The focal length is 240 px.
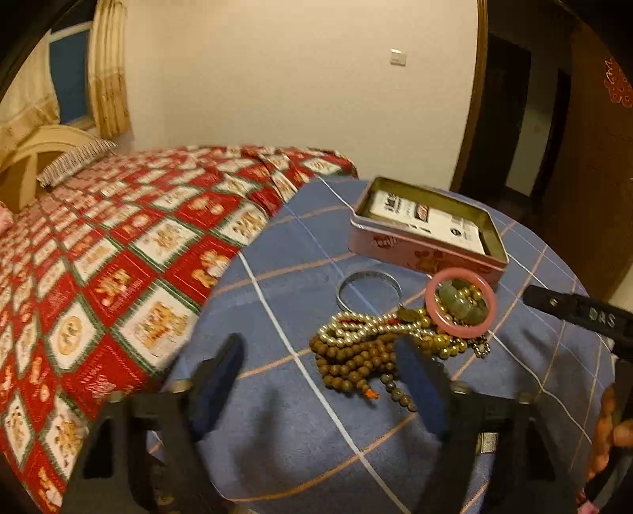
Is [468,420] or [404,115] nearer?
[468,420]

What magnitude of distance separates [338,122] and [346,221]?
128.3cm

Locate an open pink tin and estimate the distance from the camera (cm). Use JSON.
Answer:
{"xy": [427, 237], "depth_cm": 23.9}

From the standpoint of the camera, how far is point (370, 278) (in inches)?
10.19

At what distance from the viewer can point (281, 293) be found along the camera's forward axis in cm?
22.4

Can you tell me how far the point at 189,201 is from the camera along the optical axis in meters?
0.359

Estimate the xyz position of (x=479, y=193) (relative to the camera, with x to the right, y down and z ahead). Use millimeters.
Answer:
(1838, -901, 2244)

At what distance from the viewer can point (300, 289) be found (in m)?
0.232

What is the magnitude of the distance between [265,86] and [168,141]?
121.7 cm

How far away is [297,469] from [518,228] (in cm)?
53.1

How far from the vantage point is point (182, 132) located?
1.659 metres

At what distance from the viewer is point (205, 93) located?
136.3 cm

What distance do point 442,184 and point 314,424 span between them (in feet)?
5.069

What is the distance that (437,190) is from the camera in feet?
1.467

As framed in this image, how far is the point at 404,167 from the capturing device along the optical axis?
1334mm

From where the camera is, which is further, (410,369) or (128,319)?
(128,319)

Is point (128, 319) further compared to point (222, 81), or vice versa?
point (222, 81)

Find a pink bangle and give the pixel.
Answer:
(461, 303)

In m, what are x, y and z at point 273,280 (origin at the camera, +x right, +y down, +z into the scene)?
(-0.045, 0.007, 0.235)
